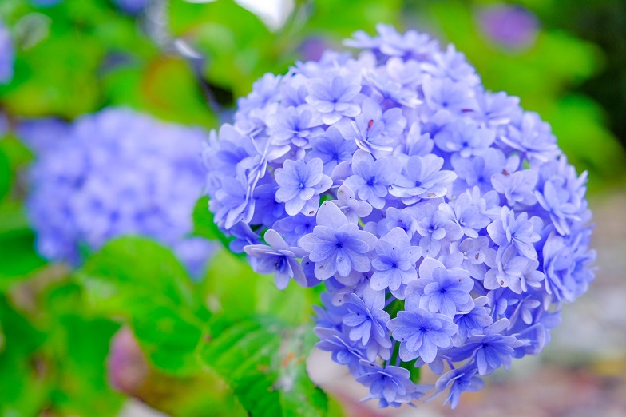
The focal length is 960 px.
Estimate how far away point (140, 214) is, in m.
0.728
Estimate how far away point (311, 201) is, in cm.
47.3
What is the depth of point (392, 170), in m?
0.478
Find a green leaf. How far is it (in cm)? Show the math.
Position in the image: (148, 299)
Edge pixels: (104, 245), (197, 371)
Size in the image = √((197 - 104)² + (371 - 245)²) = 157 px
Physical size ≈ 10.5 cm
Distance from the camera = focal length · physical size / size in the image = 960 · 10.5 / 157 = 64.2 cm
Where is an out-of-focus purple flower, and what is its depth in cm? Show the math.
Position in the image: (115, 184)
Edge pixels: (30, 176), (201, 192)
Size in the image = √((201 - 30)² + (192 - 176)²) = 172 px
Physical size ≈ 13.4 cm
Distance from the camera = focal length · physical size / size in the image = 960 · 13.4 / 172 = 74.8 cm
